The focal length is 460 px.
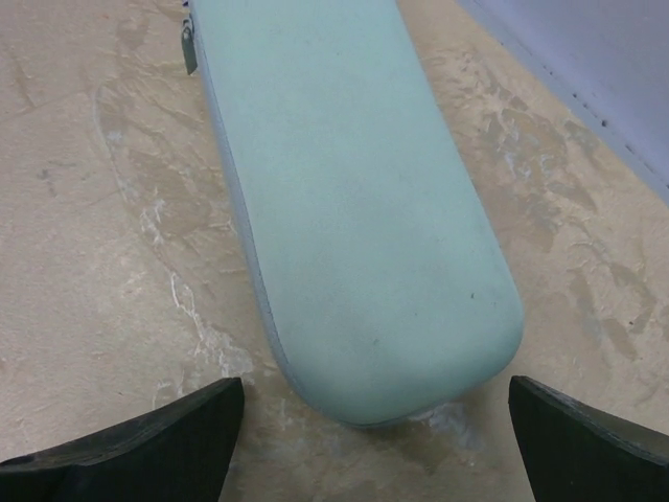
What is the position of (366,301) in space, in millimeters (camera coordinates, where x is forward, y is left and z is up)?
(121, -9, -14)

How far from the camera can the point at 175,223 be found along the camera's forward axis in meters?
0.175

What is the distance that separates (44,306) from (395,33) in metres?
0.149

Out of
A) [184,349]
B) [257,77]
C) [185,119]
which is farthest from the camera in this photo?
[185,119]

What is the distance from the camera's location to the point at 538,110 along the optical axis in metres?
0.202

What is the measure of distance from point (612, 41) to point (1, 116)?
0.250 metres

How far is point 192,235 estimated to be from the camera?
17.4 centimetres

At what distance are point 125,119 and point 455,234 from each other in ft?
0.451

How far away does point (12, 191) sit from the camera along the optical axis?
175mm

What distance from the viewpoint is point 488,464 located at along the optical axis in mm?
156

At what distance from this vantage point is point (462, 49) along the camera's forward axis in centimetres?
20.9

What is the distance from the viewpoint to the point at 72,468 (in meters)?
0.069

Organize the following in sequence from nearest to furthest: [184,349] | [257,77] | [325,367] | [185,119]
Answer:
[325,367] → [257,77] → [184,349] → [185,119]

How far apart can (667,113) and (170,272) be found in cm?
21.8

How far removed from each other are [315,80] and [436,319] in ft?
0.264

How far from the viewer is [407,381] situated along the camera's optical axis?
0.117 meters

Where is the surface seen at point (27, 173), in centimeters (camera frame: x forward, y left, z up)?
(17.7, 11.1, 2.8)

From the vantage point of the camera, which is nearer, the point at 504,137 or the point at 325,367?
the point at 325,367

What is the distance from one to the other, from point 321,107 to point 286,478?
12.0 cm

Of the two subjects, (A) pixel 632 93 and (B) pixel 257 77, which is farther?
(A) pixel 632 93

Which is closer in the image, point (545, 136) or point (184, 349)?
point (184, 349)

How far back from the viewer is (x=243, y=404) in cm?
15.0

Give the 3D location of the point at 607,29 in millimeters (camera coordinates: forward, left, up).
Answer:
(186, -119, 97)
